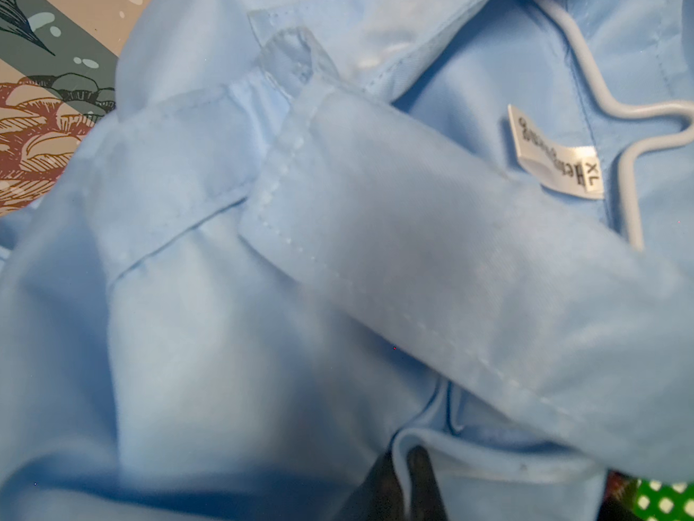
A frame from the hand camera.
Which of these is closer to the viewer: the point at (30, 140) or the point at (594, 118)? the point at (594, 118)
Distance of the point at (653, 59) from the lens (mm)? 105 mm
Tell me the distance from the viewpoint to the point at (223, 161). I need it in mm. 96 mm
